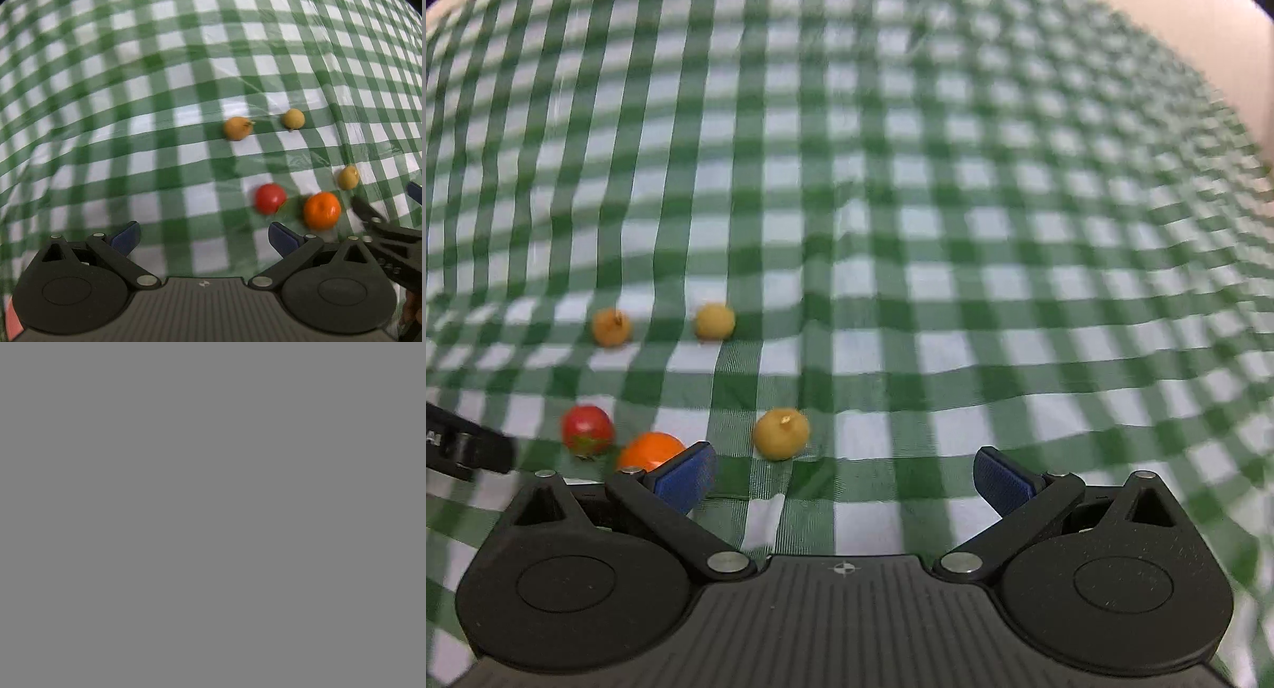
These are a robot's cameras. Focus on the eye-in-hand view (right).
Query: How far away does the orange fruit at pixel (651, 450) sit from the point where this was shot?
Result: 160mm
Query: What's the grasp width for the yellow fruit at pixel (781, 433)?
Result: 30mm
Query: How far is the yellow fruit at pixel (781, 433) from where the picture was taken?
Result: 194mm
